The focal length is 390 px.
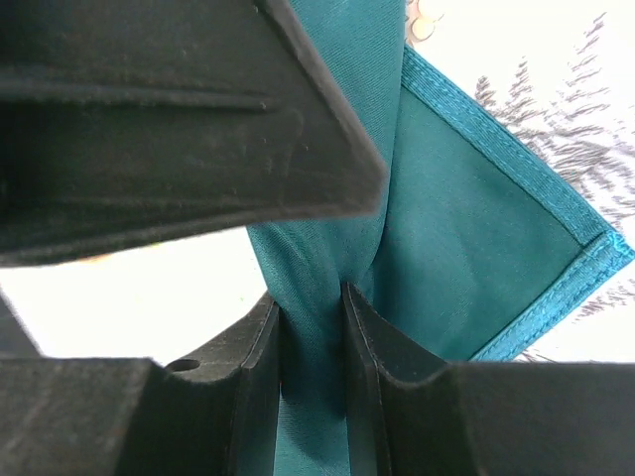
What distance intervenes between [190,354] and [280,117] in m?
0.05

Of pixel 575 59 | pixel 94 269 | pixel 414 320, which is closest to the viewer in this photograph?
pixel 575 59

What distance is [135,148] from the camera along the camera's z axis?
6.2 cm

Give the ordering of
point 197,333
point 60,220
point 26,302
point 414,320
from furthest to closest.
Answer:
point 26,302, point 197,333, point 414,320, point 60,220

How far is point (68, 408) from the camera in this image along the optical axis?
3.2 centimetres

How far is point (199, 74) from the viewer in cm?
6.0

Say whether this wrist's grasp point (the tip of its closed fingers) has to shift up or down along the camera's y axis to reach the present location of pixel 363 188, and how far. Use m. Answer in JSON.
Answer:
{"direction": "up", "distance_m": 0.031}

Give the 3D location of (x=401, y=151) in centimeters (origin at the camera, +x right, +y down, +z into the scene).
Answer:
(2.9, -3.2, 13.8)

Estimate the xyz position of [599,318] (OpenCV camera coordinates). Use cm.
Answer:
(8.7, 2.4, 11.9)

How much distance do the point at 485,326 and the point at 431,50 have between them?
0.314ft

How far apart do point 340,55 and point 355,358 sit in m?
0.09

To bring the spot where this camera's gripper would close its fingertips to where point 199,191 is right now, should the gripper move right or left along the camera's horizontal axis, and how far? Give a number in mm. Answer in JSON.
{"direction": "left", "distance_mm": 20}

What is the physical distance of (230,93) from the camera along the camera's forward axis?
2.50 inches

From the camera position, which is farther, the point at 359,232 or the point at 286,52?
the point at 359,232

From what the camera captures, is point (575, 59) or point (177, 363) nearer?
point (177, 363)

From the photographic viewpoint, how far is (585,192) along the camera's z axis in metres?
0.12

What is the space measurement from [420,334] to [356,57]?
9.6cm

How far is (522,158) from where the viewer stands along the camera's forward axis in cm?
12.2

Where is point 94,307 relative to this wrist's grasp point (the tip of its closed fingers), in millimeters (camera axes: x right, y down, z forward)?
(-143, 23, 100)

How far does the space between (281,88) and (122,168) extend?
2.9cm

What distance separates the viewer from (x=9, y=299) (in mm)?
305

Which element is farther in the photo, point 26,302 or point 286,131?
point 26,302

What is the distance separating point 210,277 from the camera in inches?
7.70

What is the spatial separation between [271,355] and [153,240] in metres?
0.05

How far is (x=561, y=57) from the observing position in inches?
4.48

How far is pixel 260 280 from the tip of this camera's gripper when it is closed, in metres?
0.04

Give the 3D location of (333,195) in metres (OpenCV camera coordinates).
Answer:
(0.003, -0.010, 0.082)
